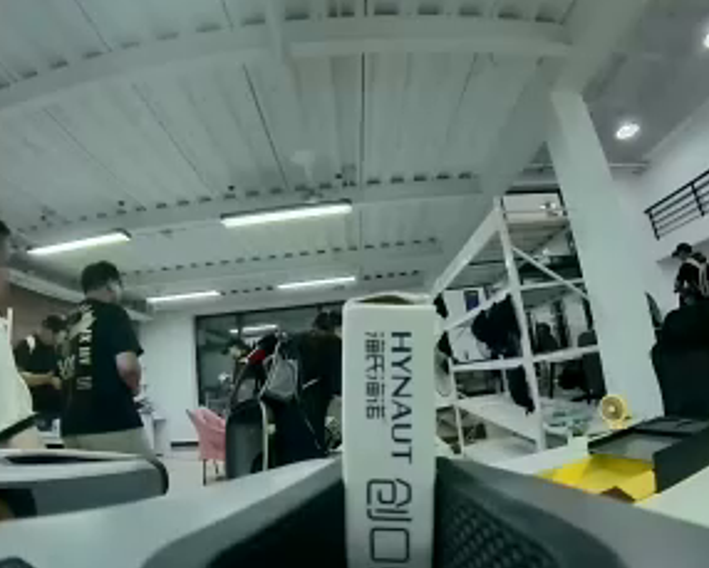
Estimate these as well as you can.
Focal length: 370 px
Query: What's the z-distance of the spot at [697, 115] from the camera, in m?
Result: Approximately 5.124 m.
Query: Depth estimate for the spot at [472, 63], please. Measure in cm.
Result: The camera is 216.0 cm from the spot at [472, 63].
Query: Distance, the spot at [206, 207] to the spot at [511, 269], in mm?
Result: approx 2998 mm
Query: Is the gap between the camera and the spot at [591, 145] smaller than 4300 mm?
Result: yes
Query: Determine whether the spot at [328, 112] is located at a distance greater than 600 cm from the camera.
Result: no
